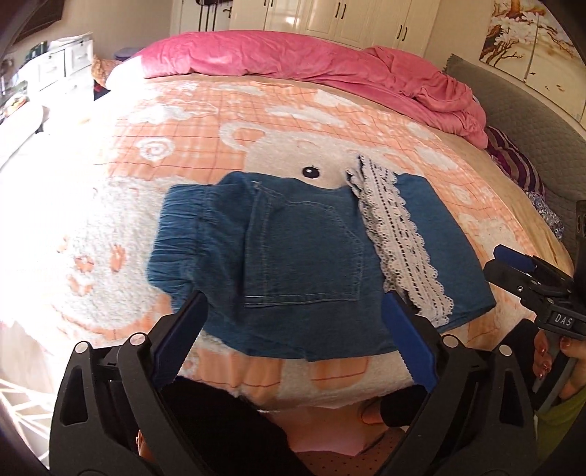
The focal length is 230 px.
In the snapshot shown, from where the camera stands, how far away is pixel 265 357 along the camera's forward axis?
0.156 m

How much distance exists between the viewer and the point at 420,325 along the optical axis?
7.5cm

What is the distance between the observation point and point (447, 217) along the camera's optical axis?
26.7 centimetres

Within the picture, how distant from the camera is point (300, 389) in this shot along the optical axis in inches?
6.03

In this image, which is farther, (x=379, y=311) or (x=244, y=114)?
(x=244, y=114)

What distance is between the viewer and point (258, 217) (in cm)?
16.9

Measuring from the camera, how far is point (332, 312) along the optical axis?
16.3cm

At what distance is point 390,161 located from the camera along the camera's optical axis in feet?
1.251

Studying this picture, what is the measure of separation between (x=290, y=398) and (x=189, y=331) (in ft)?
0.404

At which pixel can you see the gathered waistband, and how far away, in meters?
(180, 242), 0.140 meters

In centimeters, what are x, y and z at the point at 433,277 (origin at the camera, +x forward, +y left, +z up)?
(19.6, -14.5, -4.5)

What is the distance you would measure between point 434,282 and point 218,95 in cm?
57.4

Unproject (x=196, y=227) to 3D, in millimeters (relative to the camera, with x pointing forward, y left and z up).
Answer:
(147, 66, 4)

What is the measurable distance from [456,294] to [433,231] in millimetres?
87

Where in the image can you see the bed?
(154, 121)

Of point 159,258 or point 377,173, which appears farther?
point 377,173

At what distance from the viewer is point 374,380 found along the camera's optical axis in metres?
0.162

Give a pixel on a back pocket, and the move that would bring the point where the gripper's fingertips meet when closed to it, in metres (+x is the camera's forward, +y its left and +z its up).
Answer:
(304, 256), offset (0.047, -0.010, 0.017)

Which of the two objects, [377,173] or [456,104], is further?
[456,104]

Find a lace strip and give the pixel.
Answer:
(399, 242)

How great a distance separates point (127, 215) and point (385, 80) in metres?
0.967
